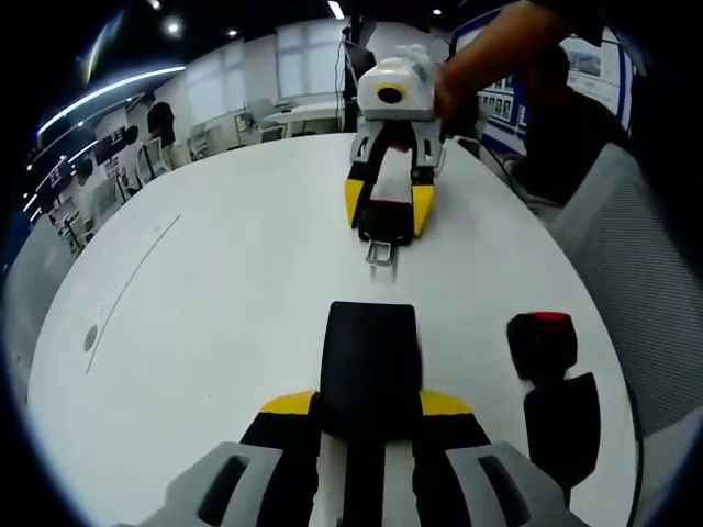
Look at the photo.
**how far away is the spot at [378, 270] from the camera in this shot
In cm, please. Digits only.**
19.2

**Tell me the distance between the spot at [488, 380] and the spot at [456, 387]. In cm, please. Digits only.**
2.3

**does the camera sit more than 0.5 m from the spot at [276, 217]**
no

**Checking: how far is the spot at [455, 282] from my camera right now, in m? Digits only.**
0.182

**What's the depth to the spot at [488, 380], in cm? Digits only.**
12.4

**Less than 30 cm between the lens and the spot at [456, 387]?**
yes

